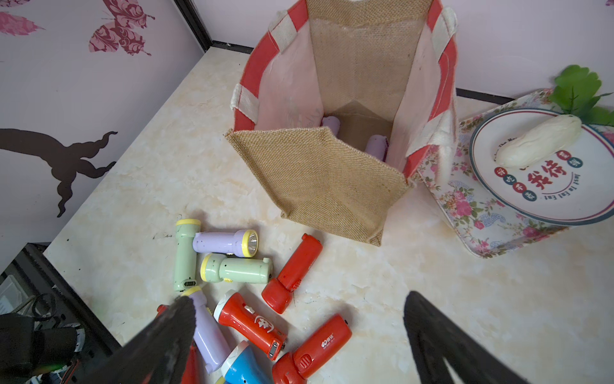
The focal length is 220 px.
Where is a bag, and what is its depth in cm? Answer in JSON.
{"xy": [359, 61], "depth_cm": 33.7}
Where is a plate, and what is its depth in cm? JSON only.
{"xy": [540, 187], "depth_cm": 34.9}
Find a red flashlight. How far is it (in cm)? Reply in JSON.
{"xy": [278, 291], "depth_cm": 33.9}
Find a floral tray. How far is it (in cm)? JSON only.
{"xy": [493, 229], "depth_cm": 34.5}
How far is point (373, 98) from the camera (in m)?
0.398
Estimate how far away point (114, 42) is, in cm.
55.1
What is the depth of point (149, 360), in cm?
6.9
